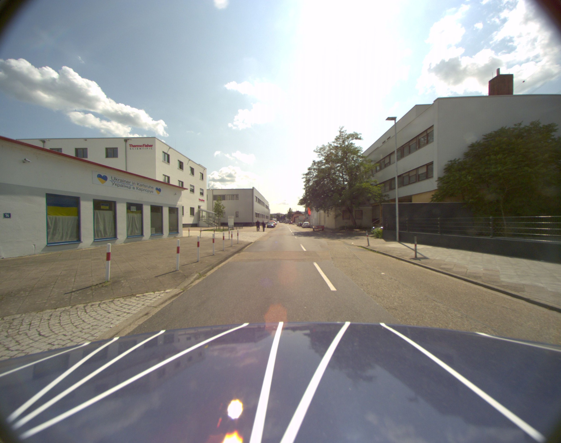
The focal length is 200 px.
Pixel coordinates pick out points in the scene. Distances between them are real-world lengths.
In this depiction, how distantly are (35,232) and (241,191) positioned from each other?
47.5m

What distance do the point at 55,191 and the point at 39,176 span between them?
0.77 m

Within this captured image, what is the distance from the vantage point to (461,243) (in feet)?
30.0

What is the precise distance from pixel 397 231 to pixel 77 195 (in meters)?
18.7

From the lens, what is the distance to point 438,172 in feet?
57.0

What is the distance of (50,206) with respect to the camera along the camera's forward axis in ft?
29.3

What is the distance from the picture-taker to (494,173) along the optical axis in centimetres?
1361

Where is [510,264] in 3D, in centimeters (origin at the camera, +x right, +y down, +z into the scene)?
(774, 139, 666)

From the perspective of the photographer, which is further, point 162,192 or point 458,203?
point 458,203

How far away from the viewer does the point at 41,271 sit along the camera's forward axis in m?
6.24

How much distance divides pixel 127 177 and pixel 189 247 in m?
6.25

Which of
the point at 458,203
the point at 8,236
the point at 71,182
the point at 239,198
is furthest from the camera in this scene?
the point at 239,198

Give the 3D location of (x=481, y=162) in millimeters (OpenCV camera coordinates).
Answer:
(15909, -4849, 15640)

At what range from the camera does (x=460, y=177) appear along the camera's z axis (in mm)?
15922

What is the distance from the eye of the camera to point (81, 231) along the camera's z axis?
33.2ft

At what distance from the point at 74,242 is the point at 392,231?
19893mm

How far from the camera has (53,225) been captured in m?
9.01

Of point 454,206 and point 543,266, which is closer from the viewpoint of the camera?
point 543,266

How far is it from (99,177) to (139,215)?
3.51 metres

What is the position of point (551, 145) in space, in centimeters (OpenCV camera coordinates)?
(1879, -546, 1373)

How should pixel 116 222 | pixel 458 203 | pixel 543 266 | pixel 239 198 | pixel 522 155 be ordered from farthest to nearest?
1. pixel 239 198
2. pixel 458 203
3. pixel 522 155
4. pixel 116 222
5. pixel 543 266

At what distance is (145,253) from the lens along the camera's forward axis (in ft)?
31.4

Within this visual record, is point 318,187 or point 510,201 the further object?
point 318,187
